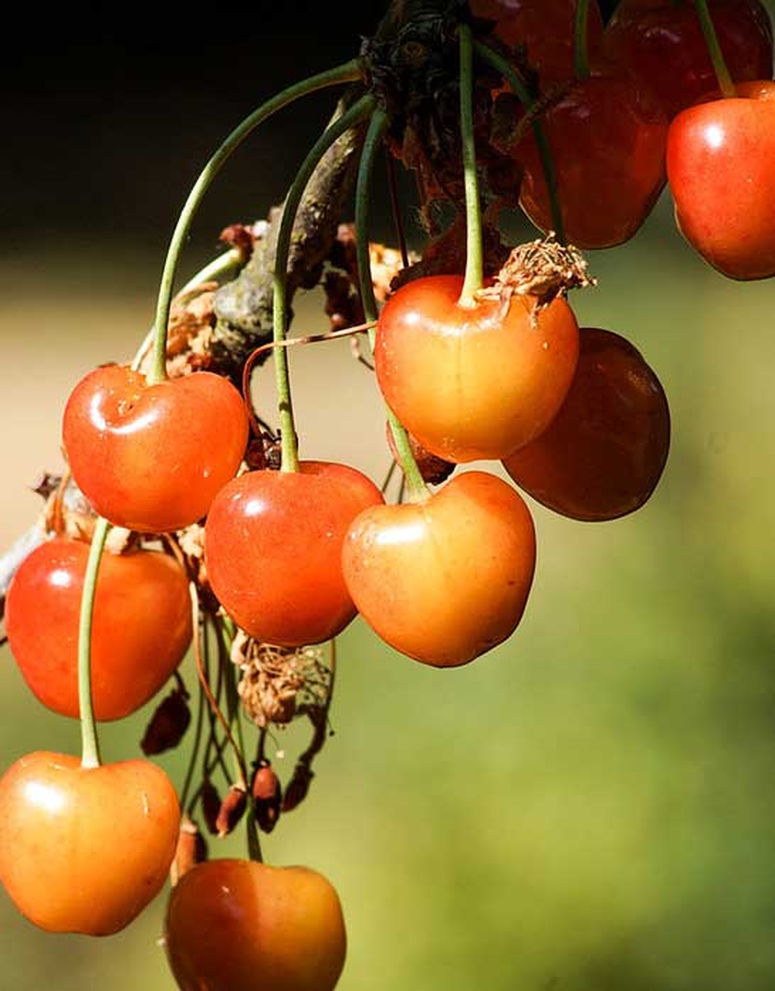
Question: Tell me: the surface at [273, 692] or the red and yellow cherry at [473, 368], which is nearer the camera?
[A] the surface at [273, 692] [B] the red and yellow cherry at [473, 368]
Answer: B

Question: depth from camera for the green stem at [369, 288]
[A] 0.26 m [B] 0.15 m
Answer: A

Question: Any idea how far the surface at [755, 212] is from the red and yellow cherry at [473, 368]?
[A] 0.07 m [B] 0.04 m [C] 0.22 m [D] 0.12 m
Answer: B

